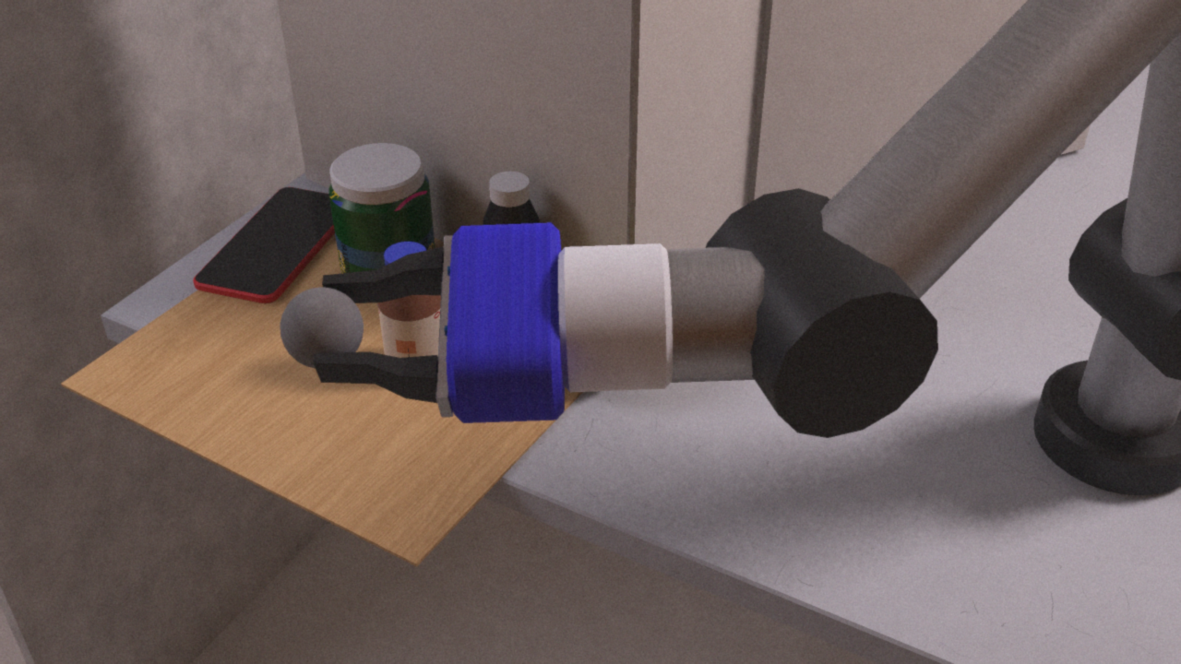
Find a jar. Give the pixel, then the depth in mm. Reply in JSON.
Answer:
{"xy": [378, 204], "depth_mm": 969}

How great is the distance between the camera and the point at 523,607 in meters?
1.883

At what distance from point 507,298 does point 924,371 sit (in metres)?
0.199

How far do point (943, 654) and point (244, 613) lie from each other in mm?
1363

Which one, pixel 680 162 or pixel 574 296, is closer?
pixel 574 296

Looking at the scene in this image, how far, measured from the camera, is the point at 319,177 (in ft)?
3.767

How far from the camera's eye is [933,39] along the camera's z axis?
3.411 feet

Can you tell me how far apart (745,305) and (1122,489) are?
1.326 feet

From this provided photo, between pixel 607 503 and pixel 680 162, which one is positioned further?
pixel 680 162

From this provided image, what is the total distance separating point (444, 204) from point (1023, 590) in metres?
0.548

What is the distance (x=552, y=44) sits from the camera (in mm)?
884

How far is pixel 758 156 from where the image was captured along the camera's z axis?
3.395 feet

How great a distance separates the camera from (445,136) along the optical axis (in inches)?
39.65

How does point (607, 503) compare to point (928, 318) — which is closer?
point (928, 318)

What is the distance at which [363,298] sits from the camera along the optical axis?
62.4 centimetres

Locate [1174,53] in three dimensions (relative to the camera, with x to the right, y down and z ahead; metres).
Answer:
(0.315, -0.151, 0.676)

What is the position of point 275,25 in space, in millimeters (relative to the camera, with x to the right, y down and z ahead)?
(-389, -379, 1549)

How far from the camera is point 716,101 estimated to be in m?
0.957
